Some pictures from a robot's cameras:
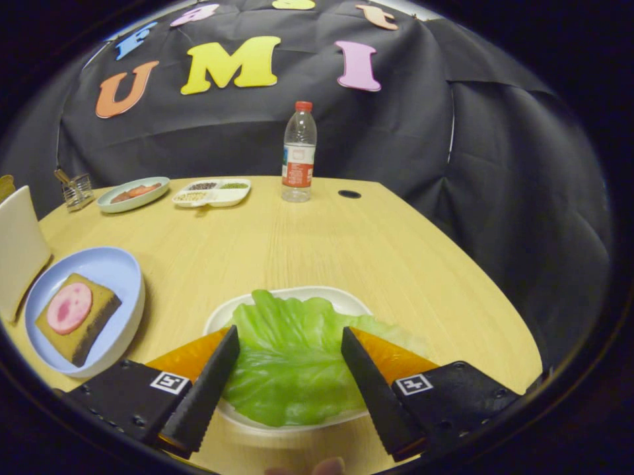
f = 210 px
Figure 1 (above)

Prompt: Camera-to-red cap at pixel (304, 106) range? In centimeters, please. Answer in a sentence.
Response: It's 33.1 centimeters away.

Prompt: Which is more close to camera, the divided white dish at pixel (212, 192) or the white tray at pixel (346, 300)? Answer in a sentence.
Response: The closer one is the white tray.

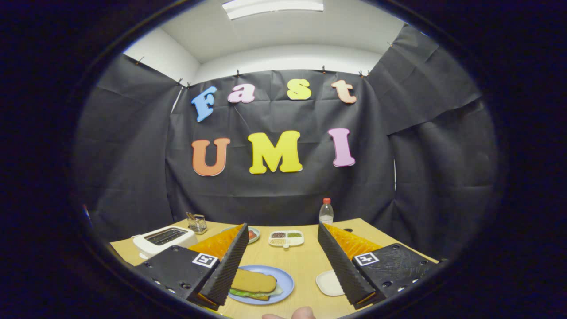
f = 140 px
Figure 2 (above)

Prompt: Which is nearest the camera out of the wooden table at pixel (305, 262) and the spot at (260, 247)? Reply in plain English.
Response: The wooden table at pixel (305, 262), by the look of it.

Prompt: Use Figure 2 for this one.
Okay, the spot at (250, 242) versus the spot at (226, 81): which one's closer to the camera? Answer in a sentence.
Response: The closer one is the spot at (250, 242).

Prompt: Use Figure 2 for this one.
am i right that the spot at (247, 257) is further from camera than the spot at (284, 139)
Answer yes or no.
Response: no

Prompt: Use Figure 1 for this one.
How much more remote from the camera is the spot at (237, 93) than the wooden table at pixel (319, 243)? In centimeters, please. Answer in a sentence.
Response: The gap is 21.3 centimeters.

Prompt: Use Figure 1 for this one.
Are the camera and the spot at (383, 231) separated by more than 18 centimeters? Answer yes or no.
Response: yes

